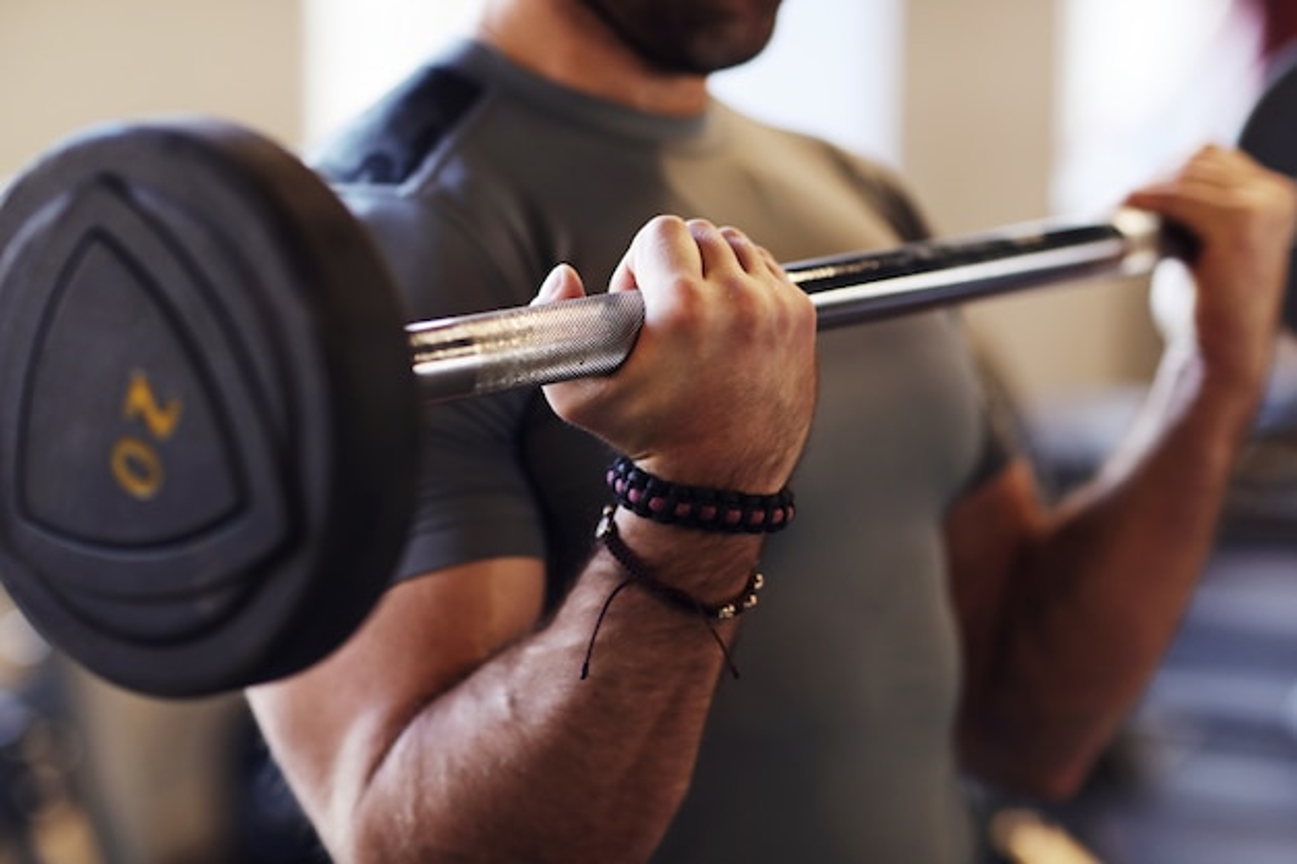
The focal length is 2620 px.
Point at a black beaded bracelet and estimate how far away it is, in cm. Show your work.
Pixel: (699, 502)
Edges: (608, 483), (790, 521)
Apparent size = sqrt((790 - 608)^2 + (521 - 483)^2) = 186 px
Physical size: about 7.2 cm
Depth = focal length * physical size / apparent size = 2620 * 7.2 / 186 = 101.4 cm
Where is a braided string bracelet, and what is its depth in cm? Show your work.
Pixel: (666, 591)
Edges: (595, 537), (736, 616)
Apparent size = sqrt((736 - 595)^2 + (616 - 537)^2) = 162 px
Physical size: about 6.3 cm
Depth = focal length * physical size / apparent size = 2620 * 6.3 / 162 = 101.9 cm
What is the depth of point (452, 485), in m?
1.098
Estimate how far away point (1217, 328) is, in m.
1.461
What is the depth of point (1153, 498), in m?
1.477
